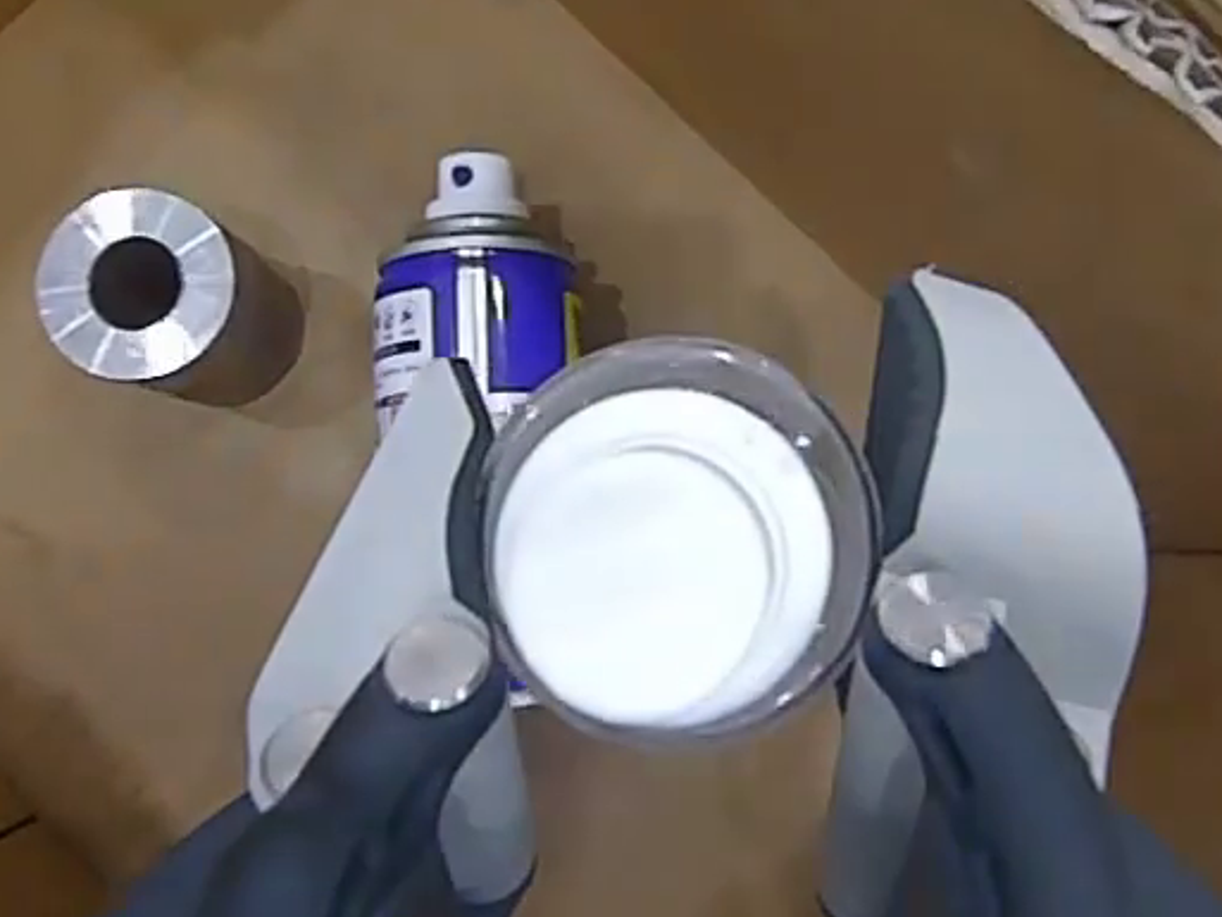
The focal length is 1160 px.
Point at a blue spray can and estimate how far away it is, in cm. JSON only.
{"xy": [475, 277], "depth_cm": 23.7}
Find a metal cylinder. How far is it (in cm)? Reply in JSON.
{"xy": [160, 294], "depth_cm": 23.8}
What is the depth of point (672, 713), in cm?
9.6
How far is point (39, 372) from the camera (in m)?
0.266
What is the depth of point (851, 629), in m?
0.098
